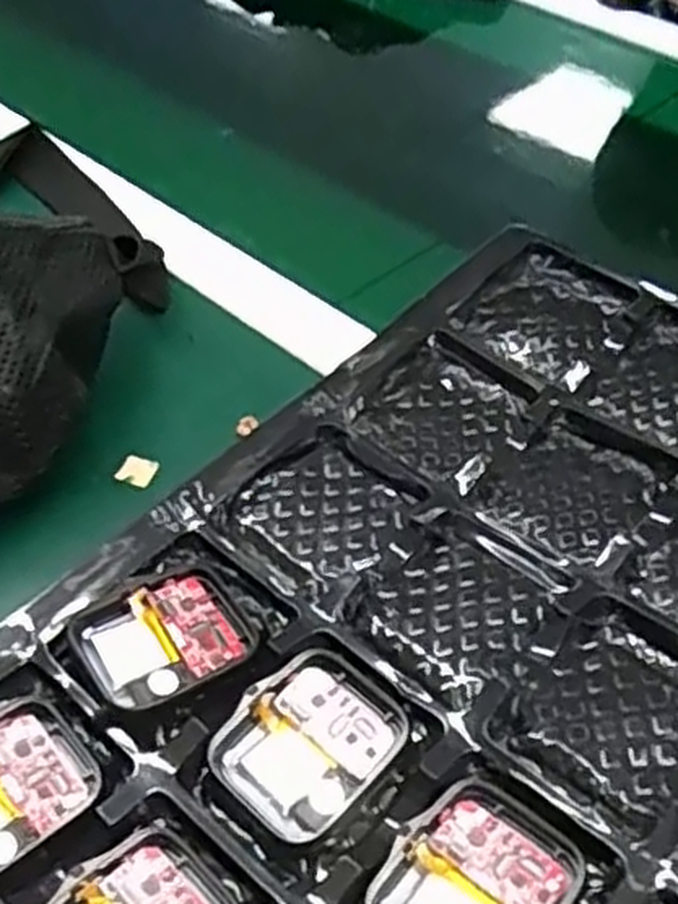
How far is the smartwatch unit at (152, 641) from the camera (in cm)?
25.7
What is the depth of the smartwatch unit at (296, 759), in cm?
24.2
